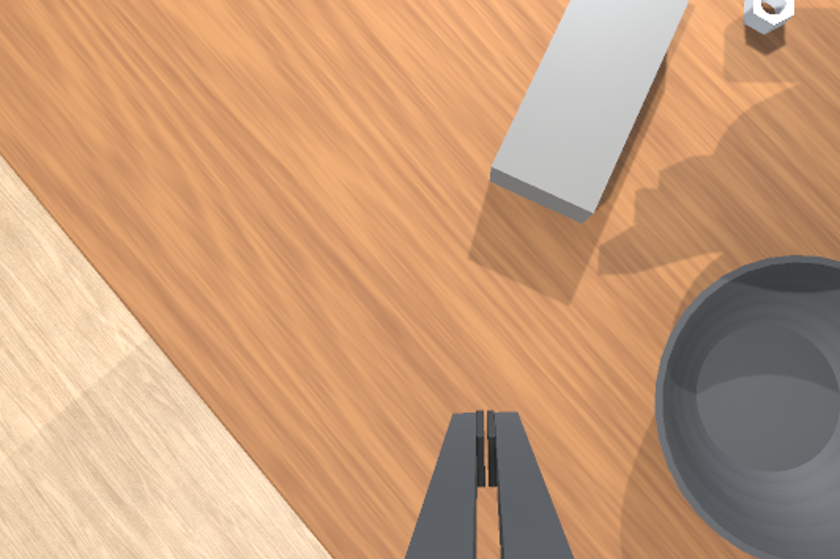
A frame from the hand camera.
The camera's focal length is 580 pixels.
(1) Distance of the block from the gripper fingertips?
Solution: 16.8 cm
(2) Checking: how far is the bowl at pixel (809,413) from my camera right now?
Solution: 26.2 cm
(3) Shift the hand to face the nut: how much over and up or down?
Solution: right 14.4 cm; up 15.1 cm
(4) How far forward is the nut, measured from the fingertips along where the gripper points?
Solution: 16.2 cm
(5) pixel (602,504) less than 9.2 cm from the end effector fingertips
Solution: no
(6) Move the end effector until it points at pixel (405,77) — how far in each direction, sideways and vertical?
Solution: left 3.8 cm; up 11.3 cm
